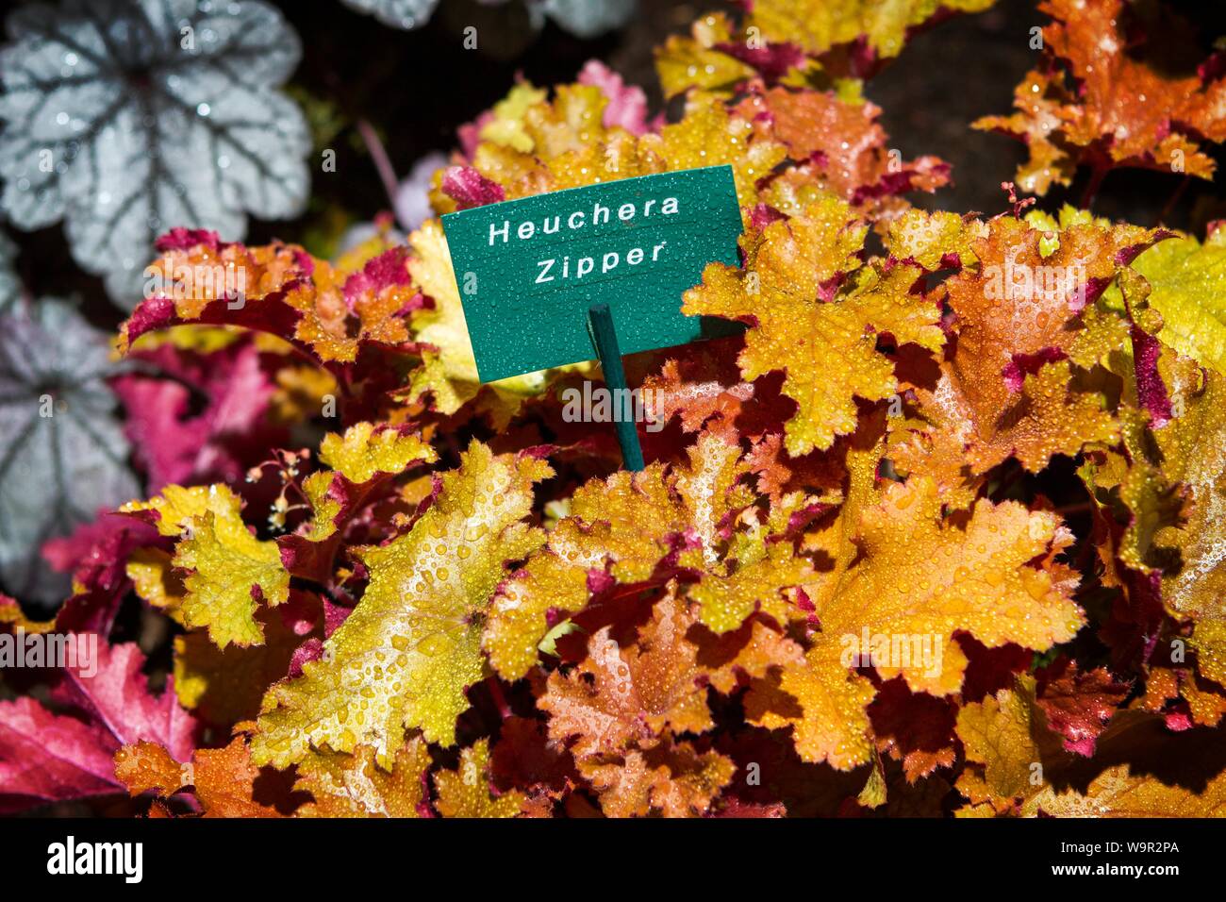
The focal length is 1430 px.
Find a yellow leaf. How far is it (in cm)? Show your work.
Pixel: (411, 621)
Endpoints: (286, 766), (534, 459)
Span in the image = sqrt((534 - 286)^2 + (766 - 459)^2) = 395 px
True span ≈ 12.3 cm
Depth = focal length * true span / span in the image = 1430 * 12.3 / 395 = 44.5 cm
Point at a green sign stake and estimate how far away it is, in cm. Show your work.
Pixel: (589, 272)
Endpoints: (465, 310), (739, 225)
Span in the image = sqrt((739 - 465)^2 + (310 - 225)^2) = 287 px
True span ≈ 9.3 cm
Depth = focal length * true span / span in the image = 1430 * 9.3 / 287 = 46.3 cm
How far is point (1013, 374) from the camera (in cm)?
45.2
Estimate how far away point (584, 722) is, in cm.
43.2
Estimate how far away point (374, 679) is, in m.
0.440
